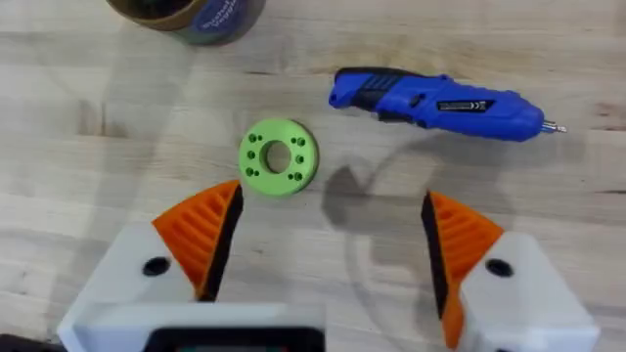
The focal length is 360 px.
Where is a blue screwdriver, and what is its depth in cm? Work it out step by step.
Pixel: (428, 102)
Edge pixels: (333, 86), (544, 119)
Apparent size = sqrt((544 - 333)^2 + (119 - 86)^2) = 214 px
True size: about 20.0 cm
Distance = focal length * true size / apparent size = 360 * 20.0 / 214 = 33.6 cm
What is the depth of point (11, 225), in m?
0.510
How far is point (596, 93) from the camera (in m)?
0.348
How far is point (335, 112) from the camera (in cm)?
40.6
